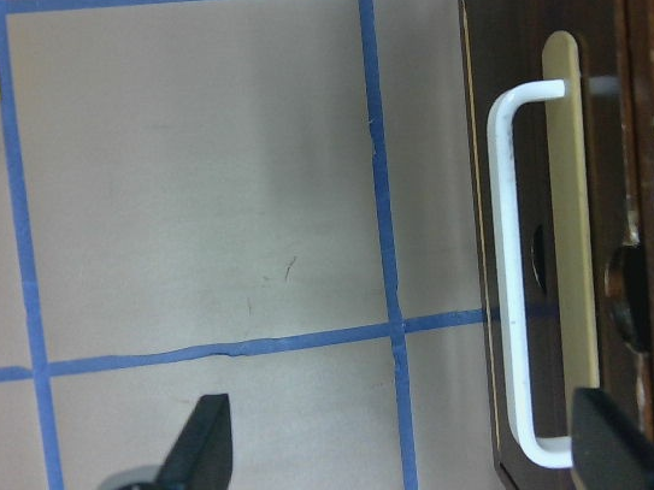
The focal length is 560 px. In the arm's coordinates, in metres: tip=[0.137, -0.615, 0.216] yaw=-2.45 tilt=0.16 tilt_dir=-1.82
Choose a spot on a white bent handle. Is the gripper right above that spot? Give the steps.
White bent handle: pixel (551, 453)
Spot straight below the gripper: (333, 281)
Gap right in the image ≈ 0.079 m
Gap up in the image ≈ -0.052 m
Image right, in the arm's axes = (cos(yaw), sin(yaw)) = (cos(-2.45), sin(-2.45)) = (-0.770, -0.638)
Image up, in the arm's axes = (-sin(yaw), cos(yaw)) = (0.638, -0.770)
Move = gap right · image right + gap up · image up = 0.079 · (-0.770, -0.638) + (-0.052) · (0.638, -0.770) = (-0.094, -0.010) m
Target = tip + move = (0.137, -0.615) + (-0.094, -0.010) = (0.043, -0.625) m
Length of the move = √((-0.094)² + (-0.010)²) = 0.095 m
Lined up (within 0.02 m)? 0.095 ≥ 0.02, so no
